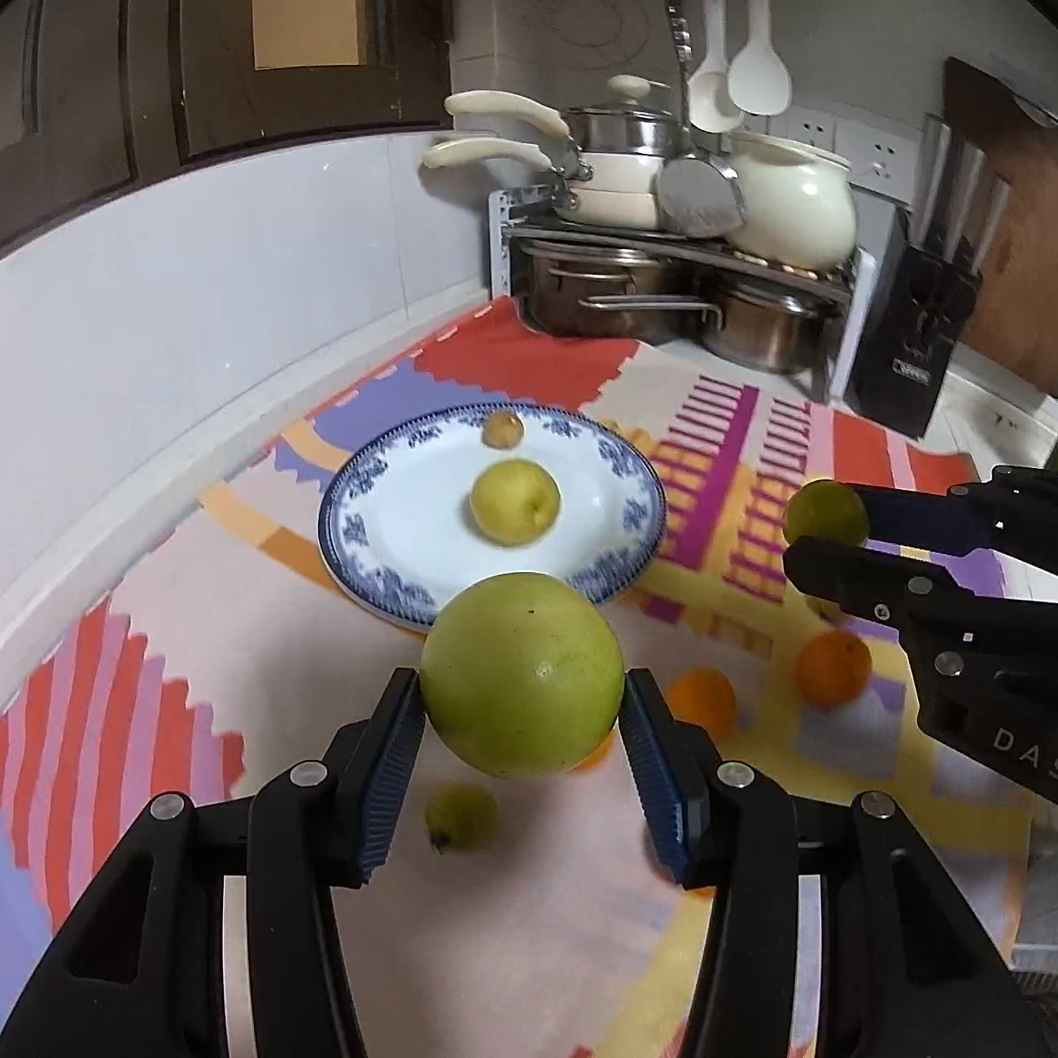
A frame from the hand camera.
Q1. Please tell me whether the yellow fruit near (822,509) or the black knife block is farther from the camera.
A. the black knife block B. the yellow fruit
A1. A.

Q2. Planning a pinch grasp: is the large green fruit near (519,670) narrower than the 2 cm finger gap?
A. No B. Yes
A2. A.

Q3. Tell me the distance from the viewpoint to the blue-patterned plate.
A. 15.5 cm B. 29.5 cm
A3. B.

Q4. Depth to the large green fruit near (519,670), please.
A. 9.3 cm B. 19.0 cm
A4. A.

